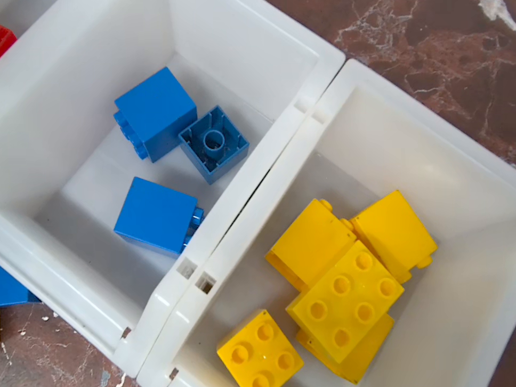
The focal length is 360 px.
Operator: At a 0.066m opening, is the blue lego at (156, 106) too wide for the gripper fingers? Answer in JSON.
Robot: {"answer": false}
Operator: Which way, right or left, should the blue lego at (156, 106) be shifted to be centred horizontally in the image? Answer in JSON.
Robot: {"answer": "right"}
